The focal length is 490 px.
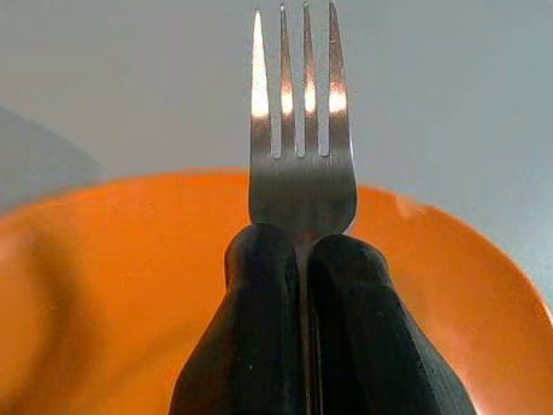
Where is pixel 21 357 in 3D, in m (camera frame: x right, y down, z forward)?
(-0.074, 0.044, 0.139)

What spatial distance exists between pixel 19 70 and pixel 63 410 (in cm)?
17.3

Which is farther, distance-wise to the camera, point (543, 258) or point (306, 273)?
point (543, 258)

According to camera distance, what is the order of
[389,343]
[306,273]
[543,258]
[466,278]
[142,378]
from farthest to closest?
[543,258]
[466,278]
[142,378]
[306,273]
[389,343]

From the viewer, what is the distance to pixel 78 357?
14.7 centimetres

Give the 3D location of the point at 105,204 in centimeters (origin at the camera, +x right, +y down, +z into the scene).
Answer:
(-6.2, -0.1, 17.8)

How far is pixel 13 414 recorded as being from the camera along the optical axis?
5.22 inches

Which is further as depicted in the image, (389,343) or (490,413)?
(490,413)

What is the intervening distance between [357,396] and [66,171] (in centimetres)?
17.6

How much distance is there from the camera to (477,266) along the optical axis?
0.668 feet

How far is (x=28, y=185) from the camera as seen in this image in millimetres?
193

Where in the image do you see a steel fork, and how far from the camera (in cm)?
(300,188), 11.6 cm

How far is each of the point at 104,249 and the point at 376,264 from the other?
0.365 ft

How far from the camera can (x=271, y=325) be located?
6.9cm

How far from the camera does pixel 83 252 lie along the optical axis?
0.163 m

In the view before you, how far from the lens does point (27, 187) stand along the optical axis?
0.192 meters

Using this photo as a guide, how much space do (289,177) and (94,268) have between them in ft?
0.269

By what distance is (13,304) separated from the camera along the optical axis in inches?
5.67
